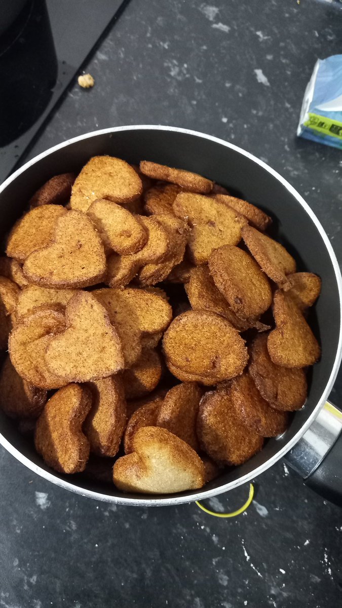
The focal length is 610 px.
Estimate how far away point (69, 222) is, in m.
0.41
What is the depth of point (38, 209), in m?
0.42
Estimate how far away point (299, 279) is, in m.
0.42
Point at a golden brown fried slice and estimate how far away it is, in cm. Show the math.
Pixel: (159, 465)
Edge pixels: (114, 465), (202, 465)
Size in the image = 202 - 114 = 88 px
True size ~ 5.3 cm
Depth = focal length * true size / size in the image = 610 * 5.3 / 88 = 36.7 cm
